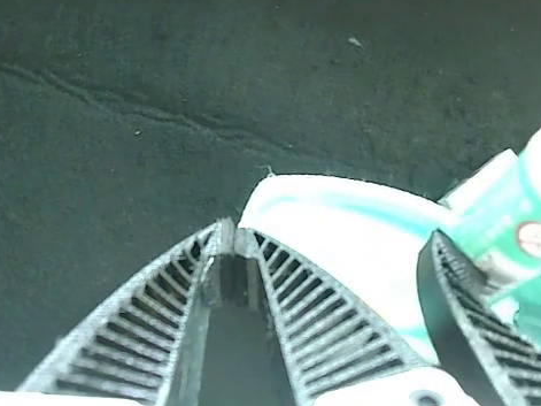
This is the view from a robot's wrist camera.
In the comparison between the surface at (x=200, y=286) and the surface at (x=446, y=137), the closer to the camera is the surface at (x=200, y=286).
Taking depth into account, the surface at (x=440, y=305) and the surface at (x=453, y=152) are 20.4 cm apart.
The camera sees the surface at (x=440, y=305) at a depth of 13.1 cm.
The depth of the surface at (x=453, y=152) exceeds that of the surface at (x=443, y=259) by 17.1 cm.
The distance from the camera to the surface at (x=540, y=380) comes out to 10.4 cm.
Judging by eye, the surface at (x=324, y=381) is 8.8 cm from the camera.
